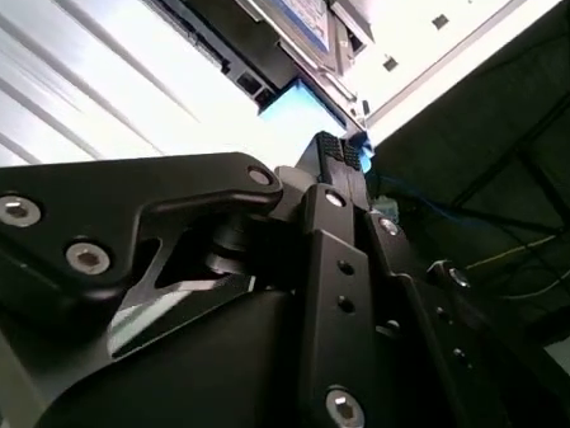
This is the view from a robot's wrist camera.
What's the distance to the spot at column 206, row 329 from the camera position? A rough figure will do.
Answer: Looks like 0.08 meters.
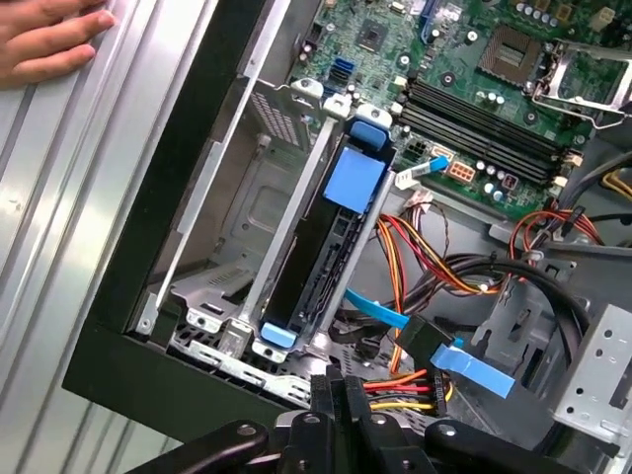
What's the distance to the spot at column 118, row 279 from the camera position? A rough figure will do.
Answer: Looks like 0.17 meters.
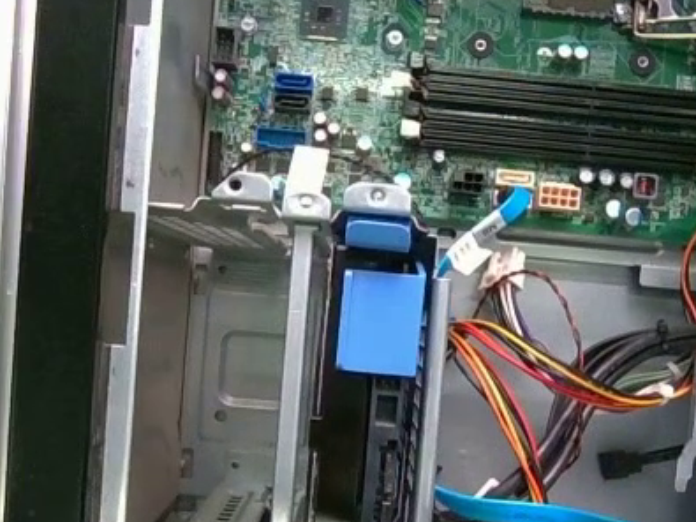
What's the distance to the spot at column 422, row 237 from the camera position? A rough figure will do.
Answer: Looks like 0.19 meters.
